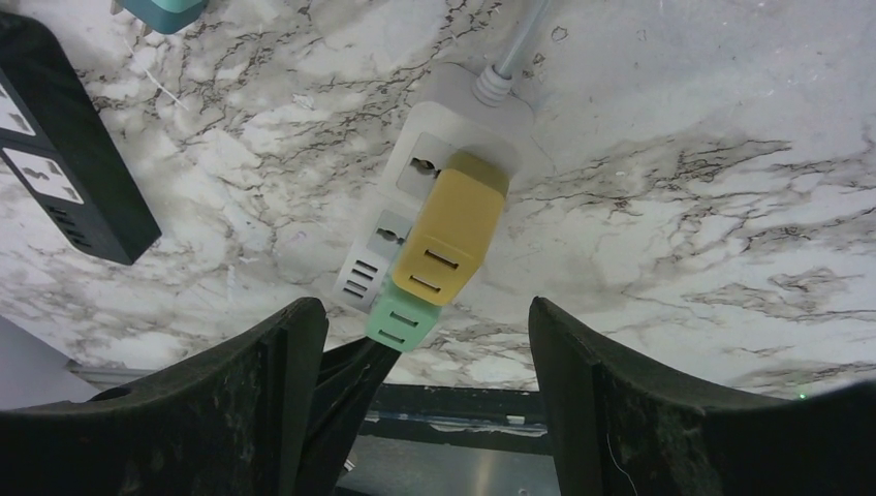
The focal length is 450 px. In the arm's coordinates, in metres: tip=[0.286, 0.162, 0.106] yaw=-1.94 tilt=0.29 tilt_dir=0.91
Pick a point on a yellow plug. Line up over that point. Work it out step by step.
Yellow plug: at (449, 238)
Where the gripper would land: (438, 270)
Gap right in the image ≈ 0.004 m
Gap up in the image ≈ 0.015 m
Image right, in the arm's axes = (cos(yaw), sin(yaw)) = (cos(-1.94), sin(-1.94)) = (-0.361, -0.933)
Image up, in the arm's axes = (-sin(yaw), cos(yaw)) = (0.933, -0.361)
Move = gap right · image right + gap up · image up = 0.004 · (-0.361, -0.933) + 0.015 · (0.933, -0.361) = (0.013, -0.009) m
New position = tip + move = (0.286, 0.162) + (0.013, -0.009) = (0.299, 0.153) m
Distance to move = √(0.013² + (-0.009)²) = 0.016 m
Lined up before the move (within 0.02 m)? 0.016 < 0.02, so yes
